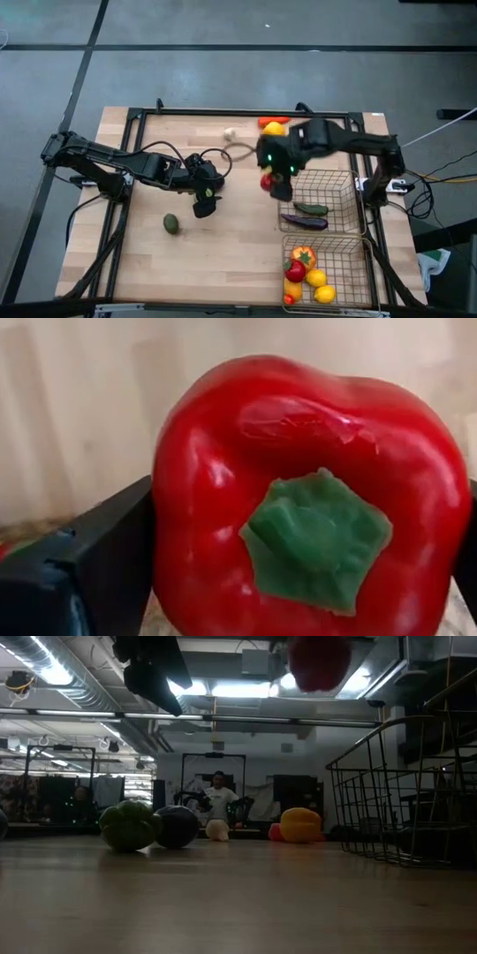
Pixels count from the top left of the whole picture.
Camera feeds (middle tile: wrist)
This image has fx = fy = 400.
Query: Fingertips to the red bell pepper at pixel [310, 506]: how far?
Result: 0.028 m
